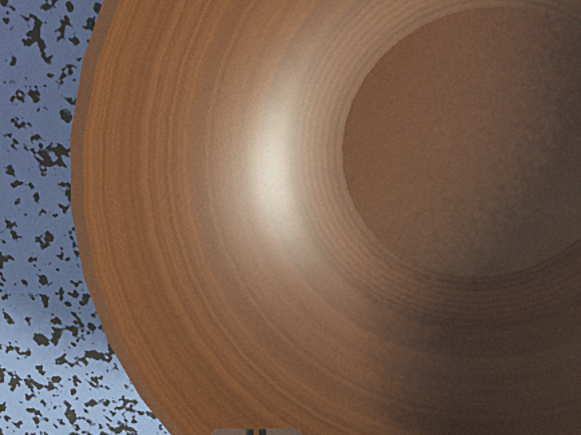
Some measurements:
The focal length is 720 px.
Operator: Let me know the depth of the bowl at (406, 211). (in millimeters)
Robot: 219
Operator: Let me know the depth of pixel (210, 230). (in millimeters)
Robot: 202
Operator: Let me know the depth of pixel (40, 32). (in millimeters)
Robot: 215
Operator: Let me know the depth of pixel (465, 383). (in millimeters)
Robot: 221
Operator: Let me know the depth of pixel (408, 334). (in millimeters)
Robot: 226
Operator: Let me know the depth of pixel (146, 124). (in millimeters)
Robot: 175
